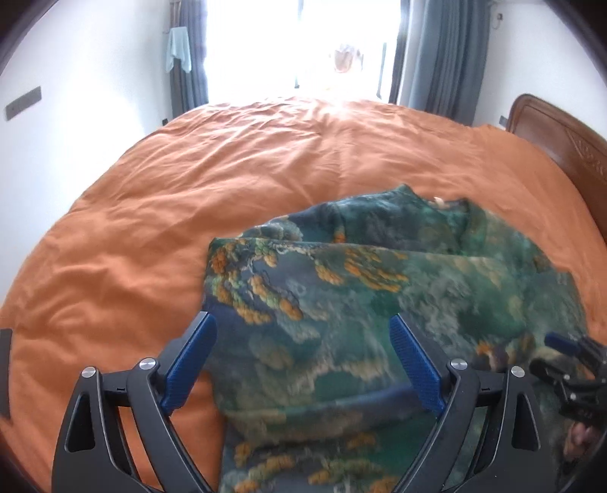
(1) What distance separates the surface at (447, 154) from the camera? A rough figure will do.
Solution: 61 centimetres
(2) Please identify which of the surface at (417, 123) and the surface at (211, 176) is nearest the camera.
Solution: the surface at (211, 176)
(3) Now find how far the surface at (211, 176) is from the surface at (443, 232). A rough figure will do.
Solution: 38 centimetres
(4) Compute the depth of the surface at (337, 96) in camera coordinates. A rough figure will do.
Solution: 107 centimetres
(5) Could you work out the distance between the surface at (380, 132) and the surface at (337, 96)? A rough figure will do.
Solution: 66 centimetres
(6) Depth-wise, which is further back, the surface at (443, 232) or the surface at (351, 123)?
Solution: the surface at (351, 123)
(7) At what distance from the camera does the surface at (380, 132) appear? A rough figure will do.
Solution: 62 centimetres
